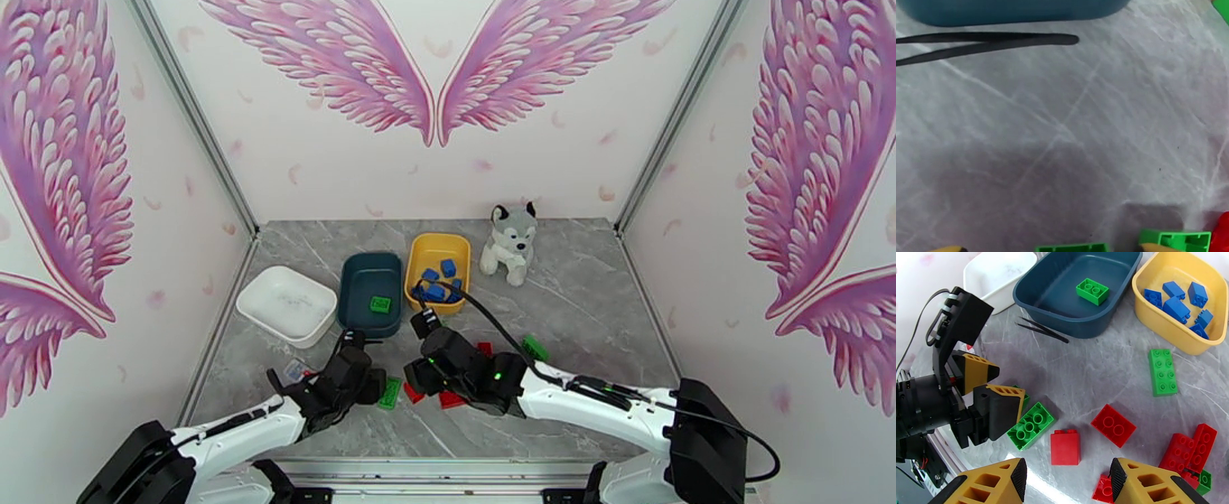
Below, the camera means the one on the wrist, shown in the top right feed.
**Can you tell how far the spot at pixel (1040,78) is from the camera, in inches?**
5.4 inches.

**please estimate depth for the spot at pixel (1103,50)
(in inches)**
5.8 inches.

**Tell me: the spot at pixel (920,154) or the spot at pixel (1062,54), which is nearer the camera?**
The spot at pixel (920,154).

**Range to the spot at pixel (1118,79), in inches?**
5.7 inches.

**Quick one: depth of the spot at pixel (955,161), in inches?**
4.8 inches.

